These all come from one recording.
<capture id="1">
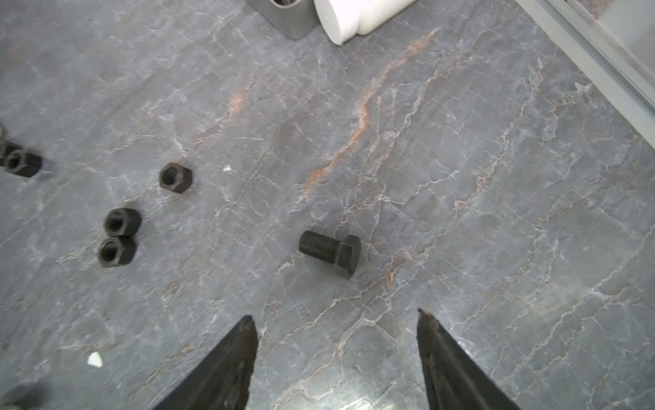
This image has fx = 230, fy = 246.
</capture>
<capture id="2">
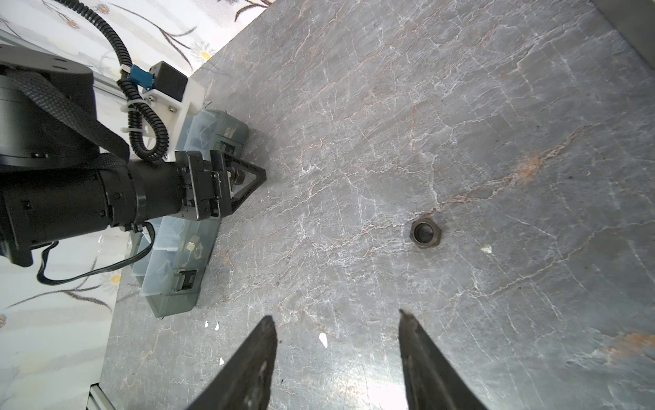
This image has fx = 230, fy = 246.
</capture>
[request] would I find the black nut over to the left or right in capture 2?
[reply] right
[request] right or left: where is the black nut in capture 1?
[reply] left
